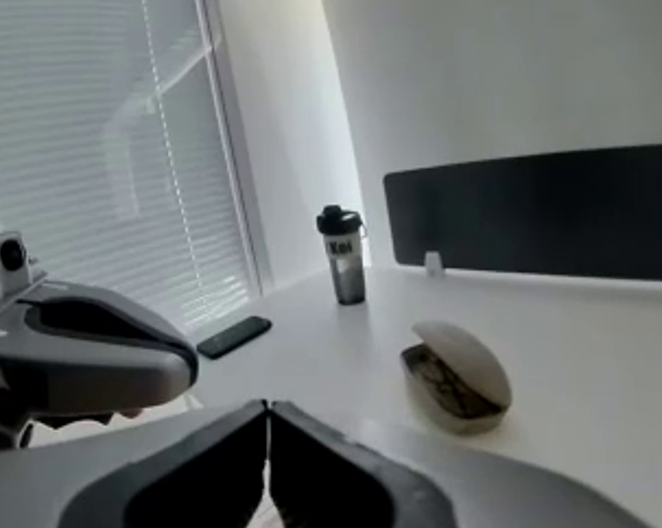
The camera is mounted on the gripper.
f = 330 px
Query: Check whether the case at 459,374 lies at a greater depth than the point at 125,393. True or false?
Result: true
